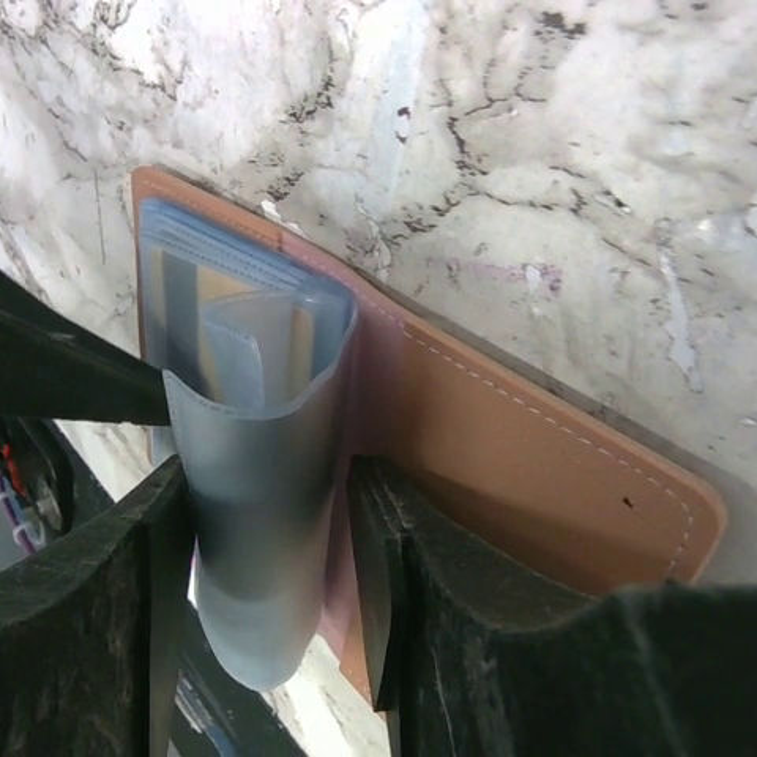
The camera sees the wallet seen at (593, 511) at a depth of 0.11 metres.
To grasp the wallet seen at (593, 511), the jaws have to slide right.
